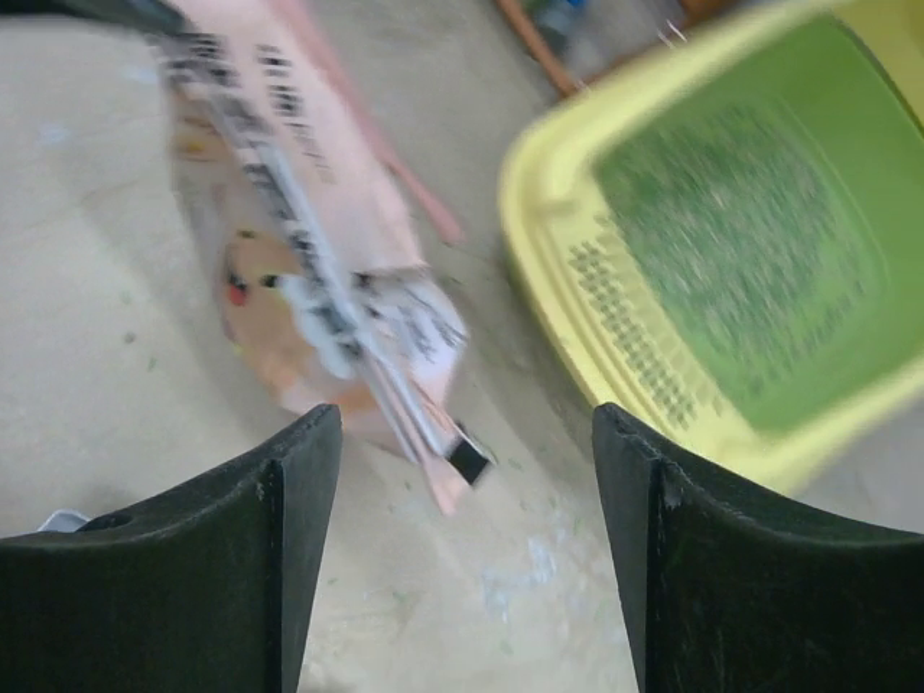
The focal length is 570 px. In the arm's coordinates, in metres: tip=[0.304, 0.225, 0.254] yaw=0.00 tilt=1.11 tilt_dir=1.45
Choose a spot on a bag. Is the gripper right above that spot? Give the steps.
Bag: at (335, 309)
Where the gripper would land: (415, 436)
Error right in the picture: about -0.035 m
Error up in the picture: about 0.048 m
Picture right, in the arm's axes = (cos(yaw), sin(yaw)) = (cos(0.00), sin(0.00)) = (1.000, 0.000)
Picture up, in the arm's axes = (-sin(yaw), cos(yaw)) = (0.000, 1.000)
Move = error right * picture right + error up * picture up = -0.035 * (1.000, 0.000) + 0.048 * (0.000, 1.000) = (-0.035, 0.048) m
Target = tip + move = (0.304, 0.225) + (-0.035, 0.048) = (0.269, 0.273) m
Distance to move = sqrt((-0.035)^2 + 0.048^2) = 0.059 m
Lined up (within 0.02 m)? 0.059 >= 0.02, so no
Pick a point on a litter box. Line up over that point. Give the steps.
Litter box: at (713, 215)
Where the gripper would land: (415, 436)
Error right in the picture: about 0.257 m
Error up in the picture: about 0.185 m
Picture right, in the arm's axes = (cos(yaw), sin(yaw)) = (cos(0.00), sin(0.00)) = (1.000, 0.000)
Picture up, in the arm's axes = (-sin(yaw), cos(yaw)) = (0.000, 1.000)
Move = error right * picture right + error up * picture up = 0.257 * (1.000, 0.000) + 0.185 * (0.000, 1.000) = (0.257, 0.185) m
Target = tip + move = (0.304, 0.225) + (0.257, 0.185) = (0.561, 0.410) m
Distance to move = sqrt(0.257^2 + 0.185^2) = 0.317 m
Lined up before moving (within 0.02 m)? 0.317 >= 0.02, so no
